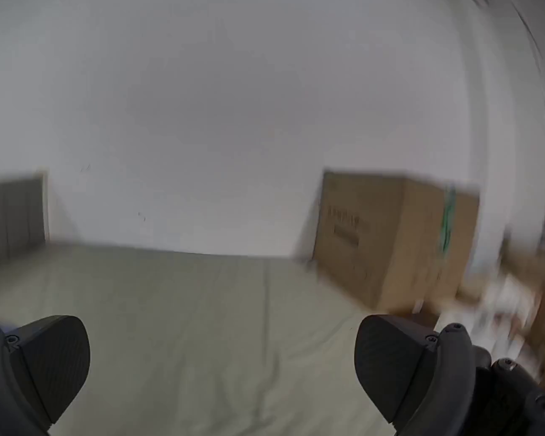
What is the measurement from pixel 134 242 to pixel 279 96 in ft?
3.469

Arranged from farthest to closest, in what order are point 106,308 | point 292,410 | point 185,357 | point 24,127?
point 24,127 > point 106,308 > point 185,357 > point 292,410

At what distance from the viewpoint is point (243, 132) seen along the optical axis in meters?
1.110

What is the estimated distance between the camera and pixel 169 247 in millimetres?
1123

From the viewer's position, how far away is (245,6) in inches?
37.68

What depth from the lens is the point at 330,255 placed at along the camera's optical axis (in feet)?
3.704

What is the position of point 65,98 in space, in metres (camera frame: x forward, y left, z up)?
(0.811, 1.055, 0.635)

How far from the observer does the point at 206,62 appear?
3.232 feet

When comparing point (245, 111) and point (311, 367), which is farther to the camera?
point (245, 111)

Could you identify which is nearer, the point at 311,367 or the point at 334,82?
the point at 311,367

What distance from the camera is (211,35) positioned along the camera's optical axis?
0.956 m

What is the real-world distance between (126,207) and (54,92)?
0.798 m

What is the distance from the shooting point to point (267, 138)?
1.147 m

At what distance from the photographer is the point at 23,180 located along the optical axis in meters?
0.679

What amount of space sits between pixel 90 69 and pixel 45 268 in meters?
1.025

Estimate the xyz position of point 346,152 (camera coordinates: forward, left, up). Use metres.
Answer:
(1.266, -0.420, 0.350)

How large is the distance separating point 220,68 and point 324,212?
89.7 cm

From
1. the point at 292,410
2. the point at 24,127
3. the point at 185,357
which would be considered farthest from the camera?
the point at 24,127

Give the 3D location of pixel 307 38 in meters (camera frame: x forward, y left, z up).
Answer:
(1.074, -0.242, 0.963)

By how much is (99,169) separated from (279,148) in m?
0.922

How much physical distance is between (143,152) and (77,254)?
601mm

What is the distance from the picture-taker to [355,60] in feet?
3.809

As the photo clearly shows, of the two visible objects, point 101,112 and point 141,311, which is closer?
point 141,311
